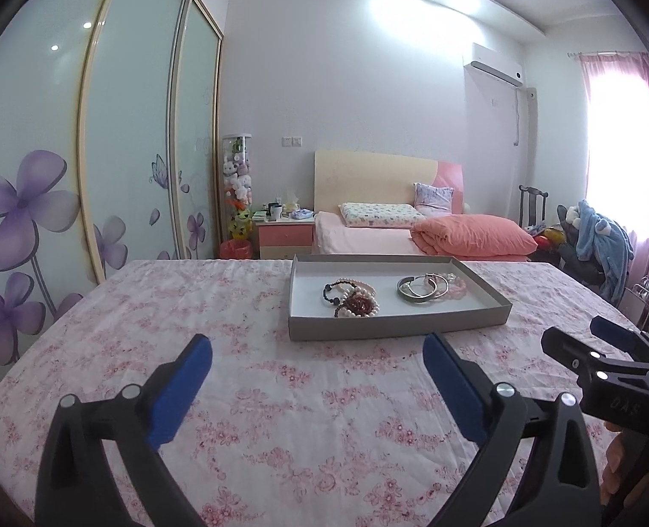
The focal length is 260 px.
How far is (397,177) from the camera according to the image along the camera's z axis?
2.24m

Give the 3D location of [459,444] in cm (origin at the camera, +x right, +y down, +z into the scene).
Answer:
(11.7, 15.5, 16.3)

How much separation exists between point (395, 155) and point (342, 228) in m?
0.95

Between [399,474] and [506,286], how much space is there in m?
0.45

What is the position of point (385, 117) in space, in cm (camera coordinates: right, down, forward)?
(56.9, -134.0, 209.9)

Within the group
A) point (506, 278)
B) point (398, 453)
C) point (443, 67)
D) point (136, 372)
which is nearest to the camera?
point (398, 453)

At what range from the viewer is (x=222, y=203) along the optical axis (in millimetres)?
2214

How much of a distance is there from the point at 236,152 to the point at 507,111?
117.62 inches

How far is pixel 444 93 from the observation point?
202.3 centimetres

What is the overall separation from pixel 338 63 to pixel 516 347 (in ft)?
8.25

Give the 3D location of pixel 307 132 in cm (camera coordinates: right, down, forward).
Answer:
(-14.3, -115.0, 209.9)

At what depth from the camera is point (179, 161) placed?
1377 mm

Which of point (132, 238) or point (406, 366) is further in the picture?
point (132, 238)

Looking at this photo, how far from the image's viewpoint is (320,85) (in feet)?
6.38

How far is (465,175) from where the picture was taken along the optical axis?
2351mm

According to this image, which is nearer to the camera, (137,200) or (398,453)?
(398,453)

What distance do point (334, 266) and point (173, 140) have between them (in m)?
1.38

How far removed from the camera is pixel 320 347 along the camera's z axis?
295mm

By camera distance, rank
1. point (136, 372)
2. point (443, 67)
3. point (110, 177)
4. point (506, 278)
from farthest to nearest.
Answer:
point (443, 67) → point (110, 177) → point (506, 278) → point (136, 372)

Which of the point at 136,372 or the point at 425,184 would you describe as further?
the point at 425,184

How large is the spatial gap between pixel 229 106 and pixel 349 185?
132.4 cm

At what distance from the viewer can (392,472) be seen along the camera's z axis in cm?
14.8

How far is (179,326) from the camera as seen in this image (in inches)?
12.18
